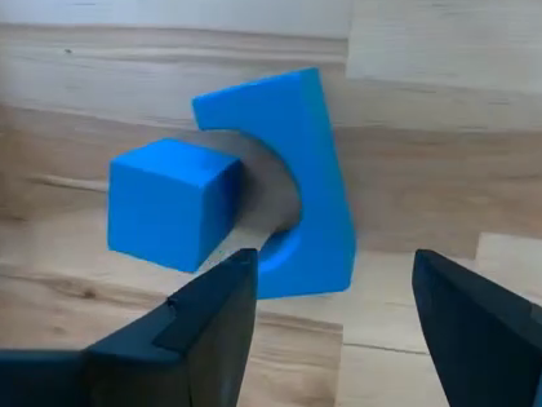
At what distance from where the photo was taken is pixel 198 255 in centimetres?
12.7

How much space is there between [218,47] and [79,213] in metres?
0.089

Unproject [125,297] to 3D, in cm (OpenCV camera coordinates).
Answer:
(-6.1, 4.0, 18.1)

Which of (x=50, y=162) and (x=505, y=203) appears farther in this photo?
(x=50, y=162)

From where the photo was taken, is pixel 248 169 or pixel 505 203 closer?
pixel 505 203

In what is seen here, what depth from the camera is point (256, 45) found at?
0.131 metres

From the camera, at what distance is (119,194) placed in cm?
12.6

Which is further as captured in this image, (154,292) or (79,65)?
(154,292)

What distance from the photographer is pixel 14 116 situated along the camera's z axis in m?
0.165

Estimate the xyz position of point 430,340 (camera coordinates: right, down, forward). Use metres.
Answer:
(0.037, 0.031, 0.093)

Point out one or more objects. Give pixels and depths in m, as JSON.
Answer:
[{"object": "blue arch block", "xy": [309, 182], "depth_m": 0.111}, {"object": "blue cube", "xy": [174, 203], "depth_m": 0.123}]

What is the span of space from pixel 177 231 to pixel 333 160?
50mm

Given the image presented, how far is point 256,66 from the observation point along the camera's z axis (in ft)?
0.436

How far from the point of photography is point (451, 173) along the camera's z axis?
0.417 feet

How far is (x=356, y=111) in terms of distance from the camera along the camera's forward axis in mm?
129

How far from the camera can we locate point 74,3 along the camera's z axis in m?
0.143

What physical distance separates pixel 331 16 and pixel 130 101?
0.075 meters

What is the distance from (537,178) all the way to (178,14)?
12.3 centimetres
